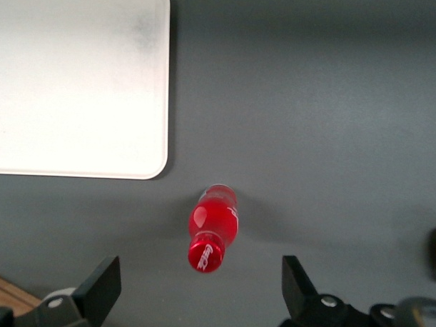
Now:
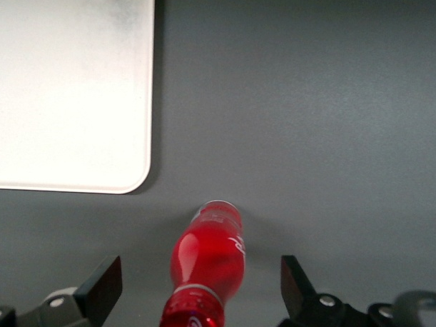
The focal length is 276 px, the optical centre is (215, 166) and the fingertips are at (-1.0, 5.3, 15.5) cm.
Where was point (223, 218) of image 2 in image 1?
[223, 196]
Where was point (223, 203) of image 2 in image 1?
[223, 186]
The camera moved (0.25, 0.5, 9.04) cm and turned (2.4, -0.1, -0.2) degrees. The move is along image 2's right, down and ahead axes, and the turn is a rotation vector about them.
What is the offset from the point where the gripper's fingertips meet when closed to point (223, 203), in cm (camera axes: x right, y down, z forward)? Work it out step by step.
Same point in image 1: (223, 186)
Lens distortion: small
Without the rotation = (223, 186) rotated by (-2.4, 0.1, 0.2) degrees = (223, 198)
Parallax in y = 198 - 203 = -5 px, too small to triangulate
Depth ≈ 28.3 cm
Right of the camera = (x - centre x) * depth / focal length = (223 - 215) * 28.3 / 276 = 0.8 cm
Down from the camera = (y - centre y) * depth / focal length = (203 - 166) * 28.3 / 276 = 3.8 cm
Offset = (right, down, depth) - fingertips = (0.8, 3.8, 28.3) - (-1.0, 5.3, 15.5) = (1.8, -1.5, 12.8) cm
Between the fingers? no
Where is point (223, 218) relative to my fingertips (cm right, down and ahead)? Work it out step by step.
Same point in image 1: (223, 196)
Lens distortion: small, but there's too little parallax to triangulate reliably
Depth ≈ 22.1 cm
Right of the camera = (x - centre x) * depth / focal length = (223 - 215) * 22.1 / 276 = 0.6 cm
Down from the camera = (y - centre y) * depth / focal length = (218 - 166) * 22.1 / 276 = 4.2 cm
Offset = (right, down, depth) - fingertips = (0.6, 4.2, 22.1) - (-1.0, 5.3, 15.5) = (1.6, -1.1, 6.6) cm
Between the fingers? no
